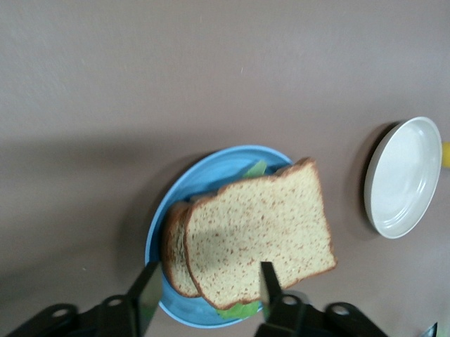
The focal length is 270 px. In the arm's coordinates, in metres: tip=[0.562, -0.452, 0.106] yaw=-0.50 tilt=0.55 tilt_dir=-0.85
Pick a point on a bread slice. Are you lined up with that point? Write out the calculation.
Bread slice: pixel (268, 217)
Where the gripper would land: (162, 216)
Error right in the picture ≈ 0.087 m
Error up in the picture ≈ -0.006 m
Picture right, in the arm's axes = (cos(yaw), sin(yaw)) = (cos(-0.50), sin(-0.50)) = (0.878, -0.479)
Picture up, in the arm's axes = (-sin(yaw), cos(yaw)) = (0.479, 0.878)
Move = error right × picture right + error up × picture up = 0.087 × (0.878, -0.479) + (-0.006) × (0.479, 0.878) = (0.074, -0.047) m
Target = tip + move = (0.562, -0.452) + (0.074, -0.047) = (0.636, -0.499) m
Distance to move = √(0.074² + (-0.047)²) = 0.088 m
Lined up (within 0.02 m)? 0.088 ≥ 0.02, so no
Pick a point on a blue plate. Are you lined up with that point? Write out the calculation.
Blue plate: pixel (226, 166)
Where the gripper would land: (162, 216)
Error right in the picture ≈ 0.072 m
Error up in the picture ≈ 0.035 m
Picture right, in the arm's axes = (cos(yaw), sin(yaw)) = (cos(-0.50), sin(-0.50)) = (0.878, -0.479)
Picture up, in the arm's axes = (-sin(yaw), cos(yaw)) = (0.479, 0.878)
Move = error right × picture right + error up × picture up = 0.072 × (0.878, -0.479) + 0.035 × (0.479, 0.878) = (0.080, -0.004) m
Target = tip + move = (0.562, -0.452) + (0.080, -0.004) = (0.642, -0.456) m
Distance to move = √(0.080² + (-0.004)²) = 0.080 m
Lined up (within 0.02 m)? 0.080 ≥ 0.02, so no
